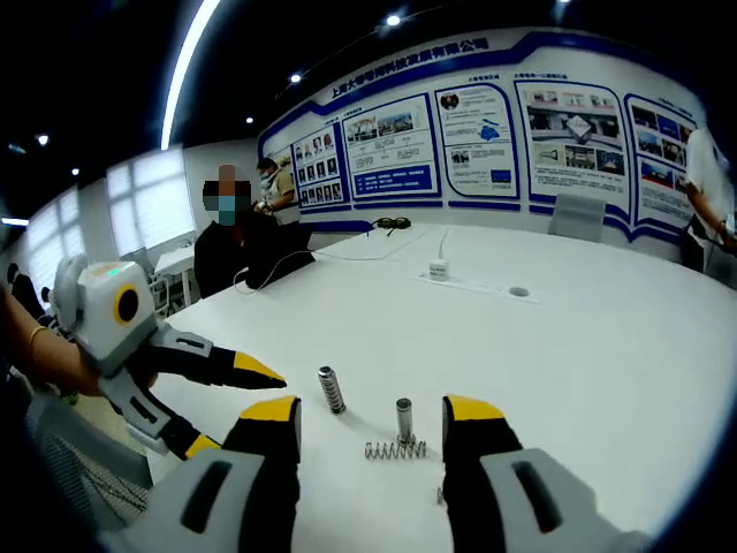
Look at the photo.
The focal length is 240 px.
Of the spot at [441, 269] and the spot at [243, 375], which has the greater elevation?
It's the spot at [243, 375].
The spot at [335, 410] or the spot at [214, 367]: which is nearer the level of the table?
It's the spot at [335, 410].
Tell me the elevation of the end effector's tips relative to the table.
I'd estimate 9.8 centimetres.
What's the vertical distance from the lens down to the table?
The camera is at 20.4 centimetres.
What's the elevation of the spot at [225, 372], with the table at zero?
Its height is 9.3 centimetres.
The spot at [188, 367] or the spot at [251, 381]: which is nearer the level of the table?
The spot at [251, 381] is lower.
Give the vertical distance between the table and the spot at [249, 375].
Its height is 8.5 centimetres.
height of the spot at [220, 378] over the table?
Its height is 9.0 centimetres.
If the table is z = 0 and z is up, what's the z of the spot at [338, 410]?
It's 0.0 centimetres up.
